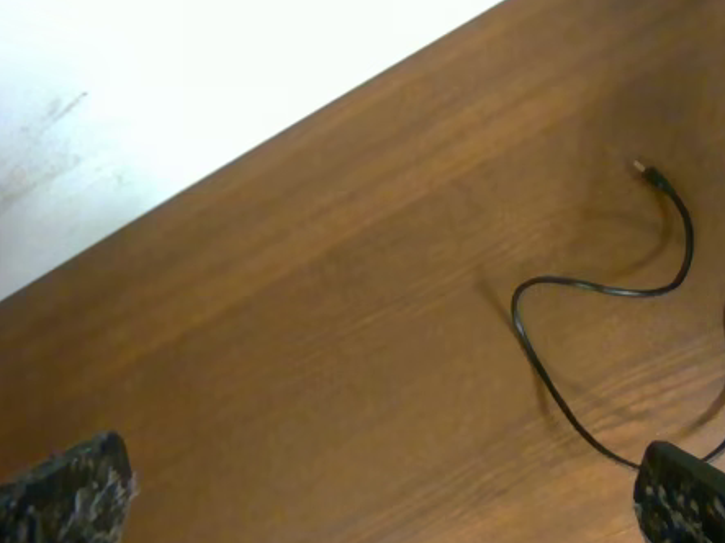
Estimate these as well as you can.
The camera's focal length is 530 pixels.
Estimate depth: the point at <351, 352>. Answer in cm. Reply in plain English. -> It's 50.7 centimeters away.
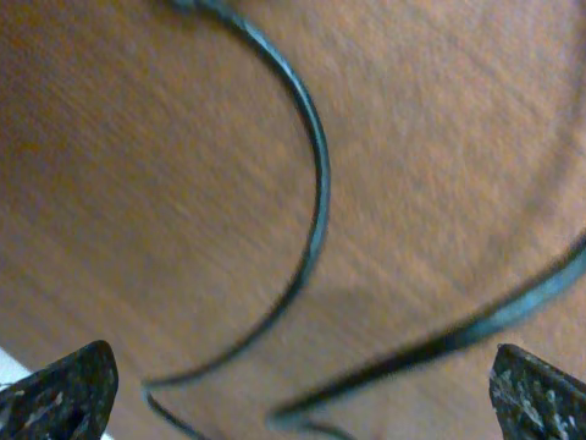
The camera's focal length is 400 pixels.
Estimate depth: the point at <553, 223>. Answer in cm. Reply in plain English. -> It's 14.5 centimeters away.
